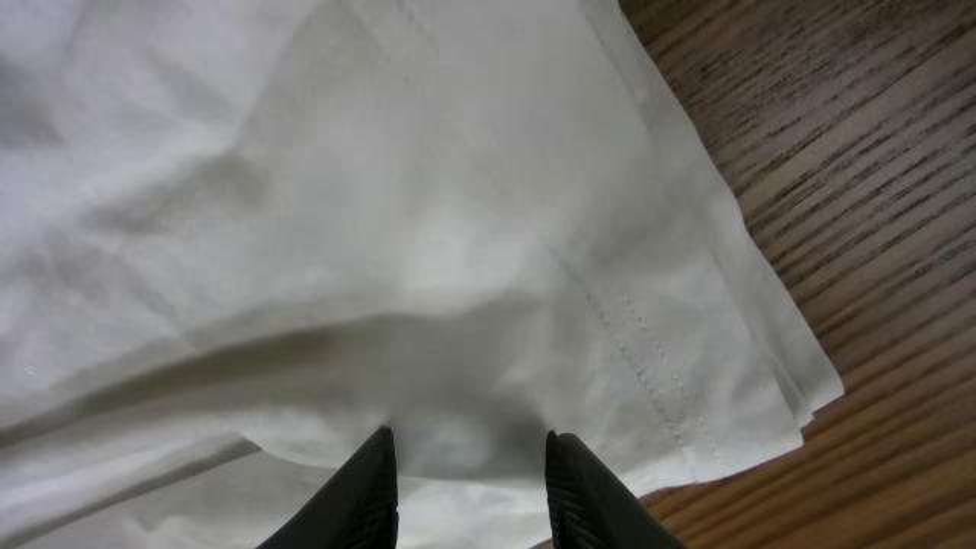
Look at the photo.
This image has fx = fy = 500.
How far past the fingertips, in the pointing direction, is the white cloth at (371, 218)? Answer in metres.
It's 0.018 metres.

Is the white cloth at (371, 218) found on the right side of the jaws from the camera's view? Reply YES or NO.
NO

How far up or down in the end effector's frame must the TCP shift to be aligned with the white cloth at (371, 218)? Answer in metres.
Move the gripper 0.041 metres up.

